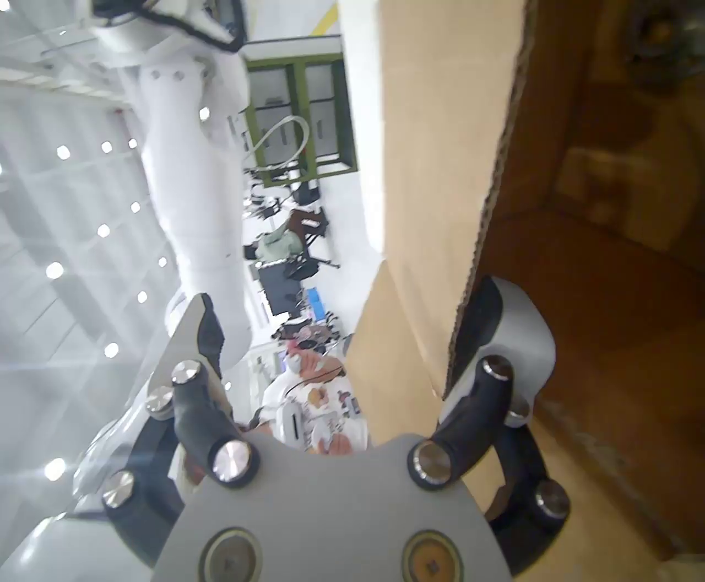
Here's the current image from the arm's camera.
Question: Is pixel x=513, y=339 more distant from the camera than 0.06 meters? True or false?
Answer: True.

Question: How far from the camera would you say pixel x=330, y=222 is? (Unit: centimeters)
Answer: Approximately 338 centimeters.

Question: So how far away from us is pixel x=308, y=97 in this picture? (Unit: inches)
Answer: Approximately 54 inches.

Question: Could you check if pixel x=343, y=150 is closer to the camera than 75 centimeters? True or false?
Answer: False.

